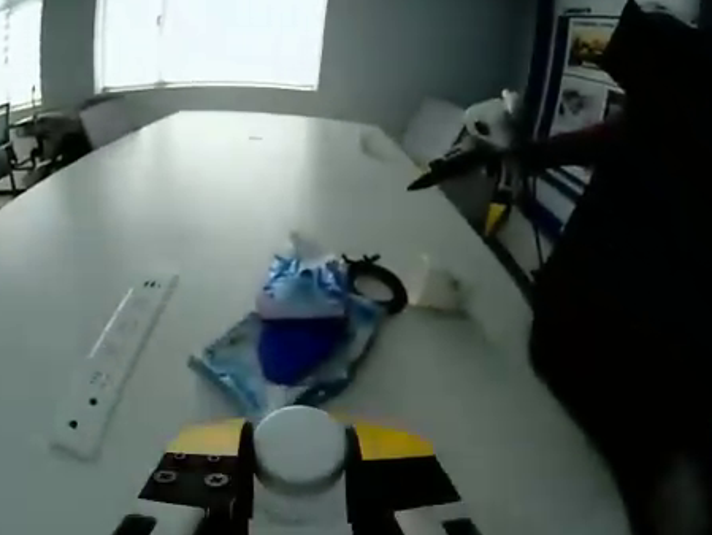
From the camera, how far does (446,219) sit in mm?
733

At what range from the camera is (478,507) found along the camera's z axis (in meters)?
0.241

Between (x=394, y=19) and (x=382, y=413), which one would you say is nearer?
(x=382, y=413)

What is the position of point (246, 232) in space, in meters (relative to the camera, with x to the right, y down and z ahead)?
(-0.190, -0.061, 0.563)

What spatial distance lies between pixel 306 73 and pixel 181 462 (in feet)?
7.824

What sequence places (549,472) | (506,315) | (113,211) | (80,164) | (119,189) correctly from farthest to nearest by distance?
(80,164)
(119,189)
(113,211)
(506,315)
(549,472)

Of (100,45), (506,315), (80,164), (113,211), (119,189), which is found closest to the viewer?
(506,315)

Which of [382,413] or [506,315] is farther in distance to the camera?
[506,315]

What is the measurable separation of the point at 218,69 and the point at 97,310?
2.243 metres

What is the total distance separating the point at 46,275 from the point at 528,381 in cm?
73.9

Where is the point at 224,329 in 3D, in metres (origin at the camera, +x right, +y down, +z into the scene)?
(-0.157, 0.075, 0.377)

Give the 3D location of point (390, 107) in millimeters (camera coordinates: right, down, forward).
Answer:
(261, -1083, 2102)

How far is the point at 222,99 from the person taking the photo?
2027 mm

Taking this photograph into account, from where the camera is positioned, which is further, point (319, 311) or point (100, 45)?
point (100, 45)

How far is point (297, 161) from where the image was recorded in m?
0.925

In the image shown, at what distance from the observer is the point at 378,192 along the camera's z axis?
2.622ft

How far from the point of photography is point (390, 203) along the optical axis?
75.4 centimetres

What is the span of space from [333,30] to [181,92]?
117.5cm

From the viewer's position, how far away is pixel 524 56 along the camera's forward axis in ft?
6.060

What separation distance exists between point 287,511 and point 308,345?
0.589 feet

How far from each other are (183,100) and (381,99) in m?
1.428

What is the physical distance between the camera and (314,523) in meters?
0.218

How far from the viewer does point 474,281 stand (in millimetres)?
546
